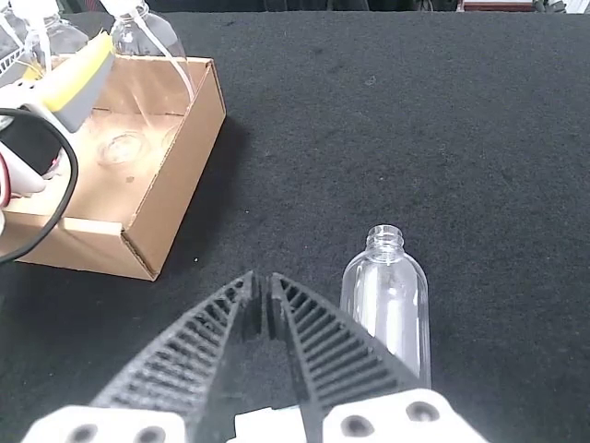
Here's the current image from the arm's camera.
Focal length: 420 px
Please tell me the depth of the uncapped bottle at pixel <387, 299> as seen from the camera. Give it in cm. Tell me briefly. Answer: About 19.2 centimetres.
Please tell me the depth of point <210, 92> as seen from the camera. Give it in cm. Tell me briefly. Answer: About 29.5 centimetres.
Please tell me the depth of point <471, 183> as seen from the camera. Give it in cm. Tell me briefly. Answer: About 26.2 centimetres.
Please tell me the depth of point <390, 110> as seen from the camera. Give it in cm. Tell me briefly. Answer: About 30.5 centimetres.
